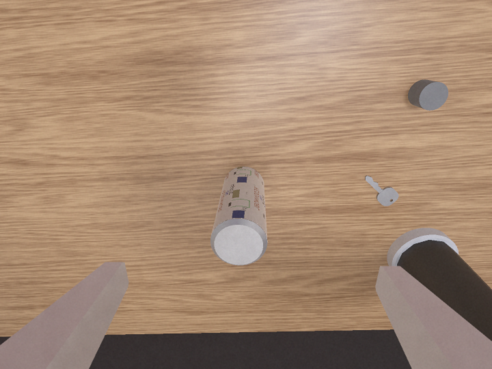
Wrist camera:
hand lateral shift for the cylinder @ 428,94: Right by 18.6 cm.
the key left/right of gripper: Right.
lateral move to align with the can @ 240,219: Left by 1.0 cm.
